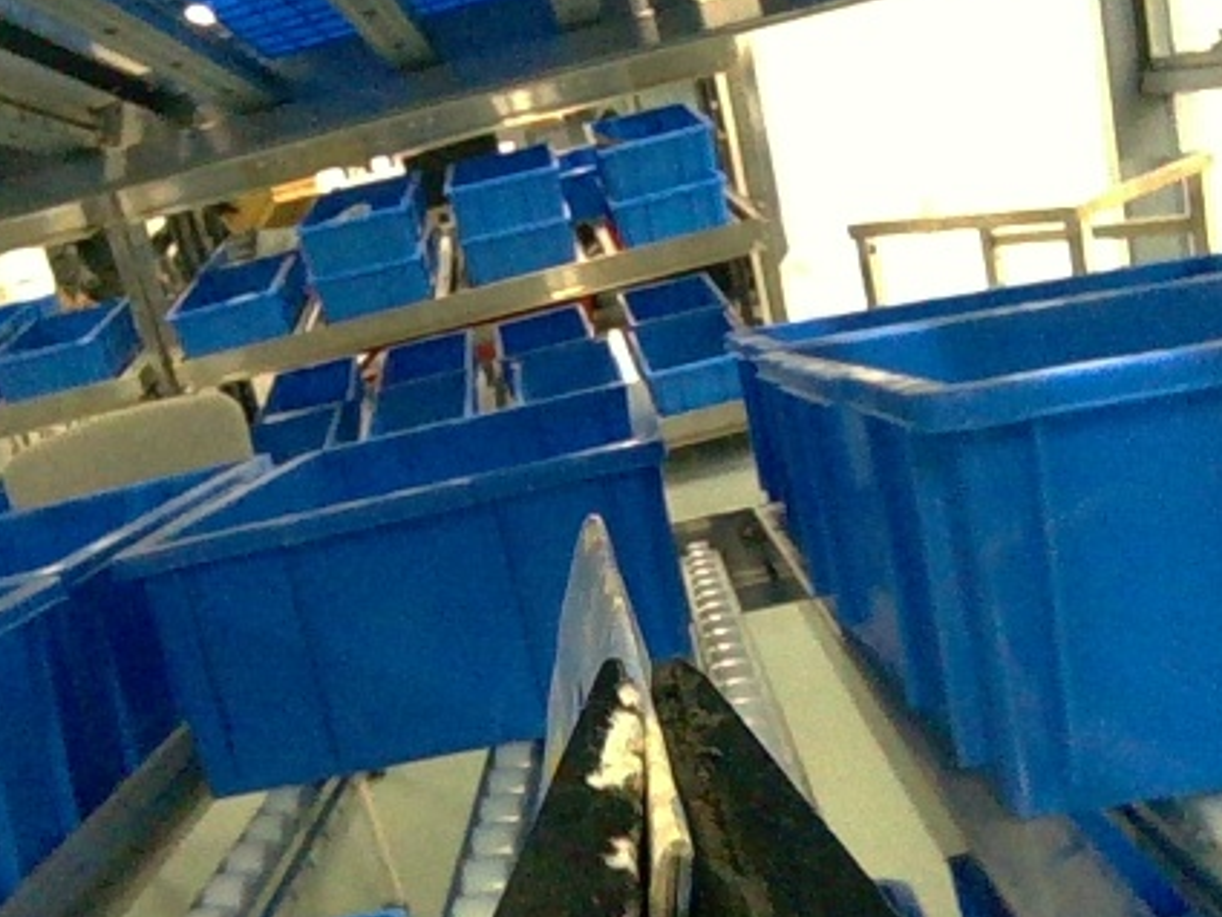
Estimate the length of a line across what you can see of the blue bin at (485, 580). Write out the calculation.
Actual span: about 31.5 cm
Endpoints: (164, 653), (670, 538)
Apparent span = sqrt((670 - 164)^2 + (653 - 538)^2) = 519 px
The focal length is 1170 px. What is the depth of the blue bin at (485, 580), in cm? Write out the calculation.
Distance = focal length * actual span / apparent span = 1170 * 31.5 / 519 = 71.0 cm
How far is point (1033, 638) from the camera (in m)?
0.436
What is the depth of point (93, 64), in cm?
83.9
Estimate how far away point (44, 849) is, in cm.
63.4
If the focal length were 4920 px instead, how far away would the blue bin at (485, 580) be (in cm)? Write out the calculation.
Distance = focal length * actual span / apparent span = 4920 * 31.5 / 519 = 298.6 cm
